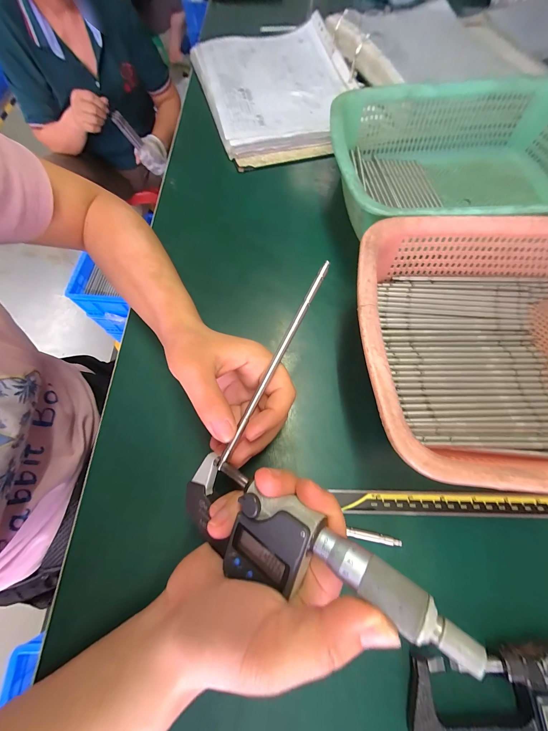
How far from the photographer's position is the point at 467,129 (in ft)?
1.16

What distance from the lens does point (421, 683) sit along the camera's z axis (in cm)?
16.6

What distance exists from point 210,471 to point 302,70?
23.82 inches

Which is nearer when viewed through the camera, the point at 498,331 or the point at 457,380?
the point at 457,380

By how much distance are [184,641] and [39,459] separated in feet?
0.80

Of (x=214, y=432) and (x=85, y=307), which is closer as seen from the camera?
(x=214, y=432)

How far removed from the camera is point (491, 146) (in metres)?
0.37

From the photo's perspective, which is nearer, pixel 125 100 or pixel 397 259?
pixel 397 259

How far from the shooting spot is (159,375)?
256mm

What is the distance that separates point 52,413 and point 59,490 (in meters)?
0.08

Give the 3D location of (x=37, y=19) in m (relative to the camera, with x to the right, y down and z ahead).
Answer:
(-0.541, -0.791, 0.610)

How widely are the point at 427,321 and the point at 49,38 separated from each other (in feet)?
3.50

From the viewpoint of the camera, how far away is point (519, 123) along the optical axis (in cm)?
34.3

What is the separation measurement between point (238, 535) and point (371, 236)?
0.24m

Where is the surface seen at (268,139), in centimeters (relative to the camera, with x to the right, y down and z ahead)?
(-0.8, -31.6, 37.3)

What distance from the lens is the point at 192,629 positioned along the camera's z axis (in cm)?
12.0

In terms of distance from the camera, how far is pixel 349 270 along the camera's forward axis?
11.79 inches

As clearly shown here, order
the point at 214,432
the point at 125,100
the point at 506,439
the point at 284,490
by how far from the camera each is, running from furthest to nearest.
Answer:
the point at 125,100
the point at 506,439
the point at 214,432
the point at 284,490

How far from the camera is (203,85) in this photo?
1.376 feet

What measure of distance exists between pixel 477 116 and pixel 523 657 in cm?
54.4

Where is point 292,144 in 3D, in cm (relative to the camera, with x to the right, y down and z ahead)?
(2.6, -31.6, 38.2)

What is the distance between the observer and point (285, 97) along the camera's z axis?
0.42 meters

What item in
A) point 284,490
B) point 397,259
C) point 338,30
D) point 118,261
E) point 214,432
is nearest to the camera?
point 284,490
